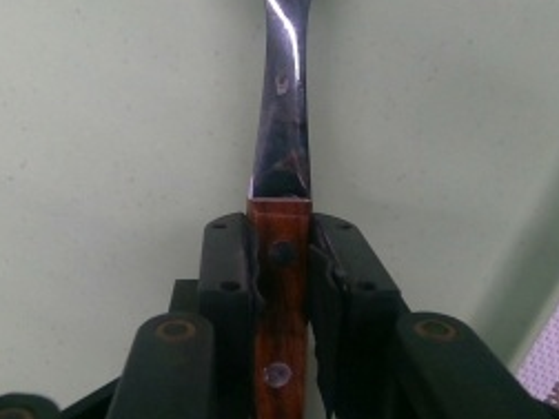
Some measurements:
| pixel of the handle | 278,291 |
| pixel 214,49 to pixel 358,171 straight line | 4 cm |
